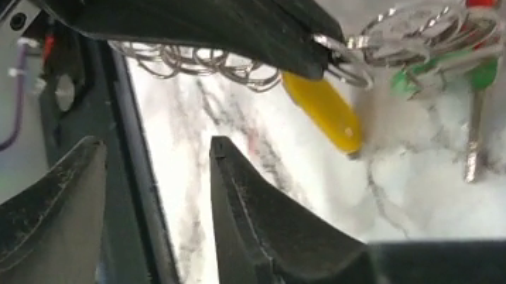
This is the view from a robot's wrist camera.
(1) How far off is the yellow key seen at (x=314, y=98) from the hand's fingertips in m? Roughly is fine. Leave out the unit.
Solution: 0.07
